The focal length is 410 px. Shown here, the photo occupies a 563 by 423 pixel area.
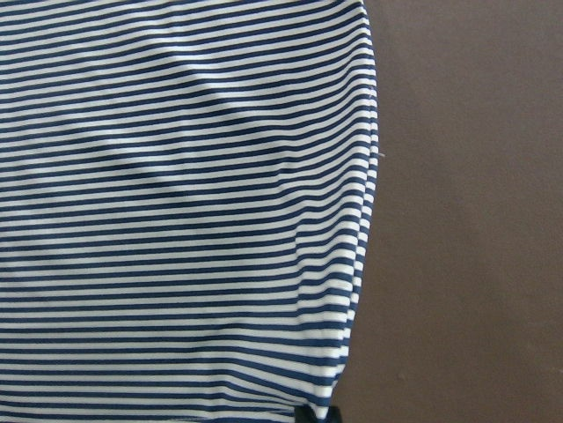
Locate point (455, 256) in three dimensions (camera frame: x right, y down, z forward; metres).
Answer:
(0.088, 0.023, 0.207)

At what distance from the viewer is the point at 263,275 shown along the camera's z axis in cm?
21.3

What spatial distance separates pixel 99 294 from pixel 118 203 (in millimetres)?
53

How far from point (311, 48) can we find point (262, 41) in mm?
29

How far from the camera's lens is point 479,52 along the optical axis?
211 millimetres

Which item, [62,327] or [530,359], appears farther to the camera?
[62,327]

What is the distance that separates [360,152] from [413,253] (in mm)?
59

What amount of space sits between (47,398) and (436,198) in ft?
0.76

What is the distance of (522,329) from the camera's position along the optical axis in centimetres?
20.0

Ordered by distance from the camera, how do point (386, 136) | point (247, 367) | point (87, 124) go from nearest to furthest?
point (247, 367)
point (386, 136)
point (87, 124)

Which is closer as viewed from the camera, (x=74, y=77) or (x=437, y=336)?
(x=437, y=336)

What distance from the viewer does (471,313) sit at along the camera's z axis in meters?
0.20

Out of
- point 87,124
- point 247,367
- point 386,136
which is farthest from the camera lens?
point 87,124

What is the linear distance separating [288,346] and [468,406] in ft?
0.32

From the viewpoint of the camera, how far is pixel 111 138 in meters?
0.24

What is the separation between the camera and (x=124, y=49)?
24.7cm

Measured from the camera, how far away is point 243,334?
0.20 m

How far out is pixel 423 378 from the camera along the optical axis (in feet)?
0.68

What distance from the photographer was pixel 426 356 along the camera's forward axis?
0.21 meters

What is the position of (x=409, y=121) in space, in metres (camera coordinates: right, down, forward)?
(0.067, -0.047, 0.215)

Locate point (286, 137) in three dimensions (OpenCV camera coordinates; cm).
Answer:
(0.2, -4.0, 22.5)

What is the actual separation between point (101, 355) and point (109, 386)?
0.02m
